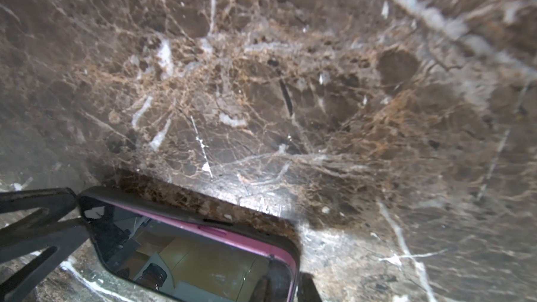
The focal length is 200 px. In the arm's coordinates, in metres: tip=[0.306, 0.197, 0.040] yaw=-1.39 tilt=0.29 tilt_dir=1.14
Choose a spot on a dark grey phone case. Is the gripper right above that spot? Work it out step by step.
Dark grey phone case: pixel (183, 216)
Going straight down, the gripper lands at: (291, 255)
Gap right in the picture: about -0.067 m
Gap up in the picture: about 0.015 m
Picture right, in the arm's axes = (cos(yaw), sin(yaw)) = (cos(-1.39), sin(-1.39)) = (0.180, -0.984)
Picture up, in the arm's axes = (-sin(yaw), cos(yaw)) = (0.984, 0.180)
Move = gap right * picture right + gap up * picture up = -0.067 * (0.180, -0.984) + 0.015 * (0.984, 0.180) = (0.003, 0.069) m
Target = tip + move = (0.306, 0.197) + (0.003, 0.069) = (0.309, 0.266) m
Length of the move = sqrt(0.003^2 + 0.069^2) = 0.069 m
Lined up (within 0.02 m)? 0.069 >= 0.02, so no
